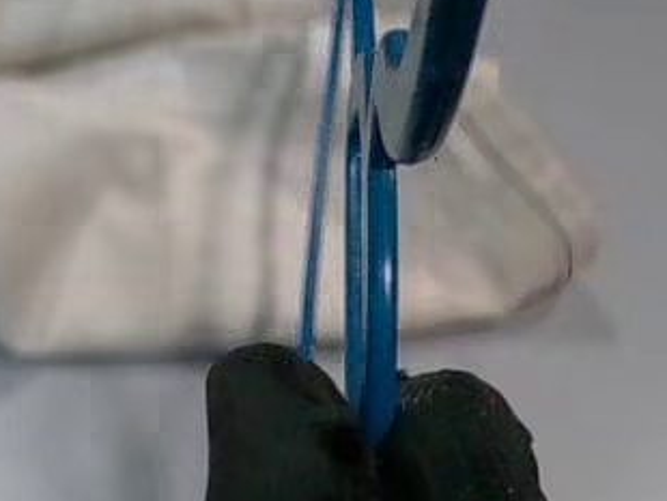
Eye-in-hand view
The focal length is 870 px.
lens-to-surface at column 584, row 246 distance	26.0 cm
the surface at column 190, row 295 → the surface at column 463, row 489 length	17.4 cm
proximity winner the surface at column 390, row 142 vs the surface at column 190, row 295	The surface at column 390, row 142
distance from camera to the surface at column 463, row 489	6.8 cm
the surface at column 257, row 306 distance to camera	23.6 cm
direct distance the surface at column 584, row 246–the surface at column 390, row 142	19.5 cm
